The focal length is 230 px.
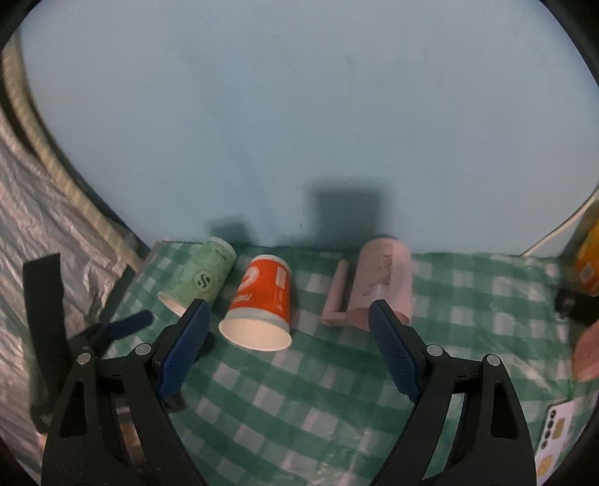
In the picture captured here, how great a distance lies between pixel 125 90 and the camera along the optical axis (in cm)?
21.0

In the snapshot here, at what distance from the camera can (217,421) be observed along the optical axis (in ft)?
0.74

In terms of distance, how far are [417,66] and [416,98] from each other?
3.2 cm

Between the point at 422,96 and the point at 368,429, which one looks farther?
the point at 368,429

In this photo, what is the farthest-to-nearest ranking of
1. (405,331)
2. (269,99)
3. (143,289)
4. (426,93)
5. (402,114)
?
(143,289) > (269,99) > (402,114) > (426,93) > (405,331)

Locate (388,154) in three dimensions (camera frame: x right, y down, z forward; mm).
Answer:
(100, -91, 210)

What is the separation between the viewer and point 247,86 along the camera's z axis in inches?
7.57

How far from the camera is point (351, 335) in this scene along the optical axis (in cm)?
26.2

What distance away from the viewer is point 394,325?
88 millimetres

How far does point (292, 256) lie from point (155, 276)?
313mm

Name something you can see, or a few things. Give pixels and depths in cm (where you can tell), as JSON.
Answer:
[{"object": "phone", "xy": [557, 441]}, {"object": "orange cup", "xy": [262, 299], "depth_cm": 24.9}, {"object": "green cup", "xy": [202, 277], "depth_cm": 31.7}, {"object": "pink mug", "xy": [381, 280], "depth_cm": 22.2}]

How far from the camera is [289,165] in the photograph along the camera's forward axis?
10.28 inches

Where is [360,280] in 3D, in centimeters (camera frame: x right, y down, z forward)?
(7.6, 4.1, 24.2)

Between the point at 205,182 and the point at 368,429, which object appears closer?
the point at 368,429

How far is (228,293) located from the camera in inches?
14.16

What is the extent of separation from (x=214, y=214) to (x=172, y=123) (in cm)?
17.8

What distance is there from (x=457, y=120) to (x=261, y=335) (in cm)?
33.3

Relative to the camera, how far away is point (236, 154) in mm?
269
